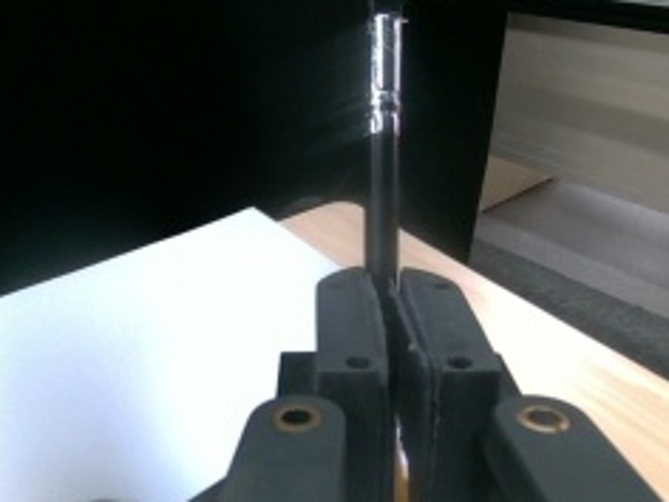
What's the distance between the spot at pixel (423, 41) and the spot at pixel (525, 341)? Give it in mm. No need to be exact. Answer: 808
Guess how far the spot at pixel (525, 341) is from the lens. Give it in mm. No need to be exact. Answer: 419
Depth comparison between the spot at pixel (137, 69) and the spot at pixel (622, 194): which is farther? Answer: spot at pixel (622, 194)
